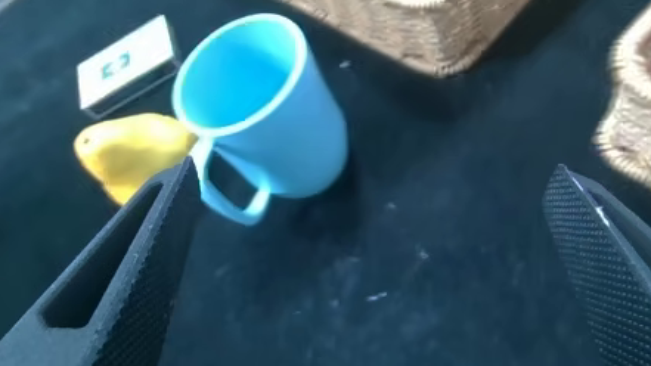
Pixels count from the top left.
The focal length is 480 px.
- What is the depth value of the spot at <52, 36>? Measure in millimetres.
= 551
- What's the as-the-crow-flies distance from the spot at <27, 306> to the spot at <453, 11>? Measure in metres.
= 0.374
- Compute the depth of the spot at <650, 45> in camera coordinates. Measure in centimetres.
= 22.3
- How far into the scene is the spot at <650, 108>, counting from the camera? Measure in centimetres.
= 21.0
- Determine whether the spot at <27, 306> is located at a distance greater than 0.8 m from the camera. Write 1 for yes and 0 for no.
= 0
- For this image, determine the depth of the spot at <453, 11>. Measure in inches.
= 11.2
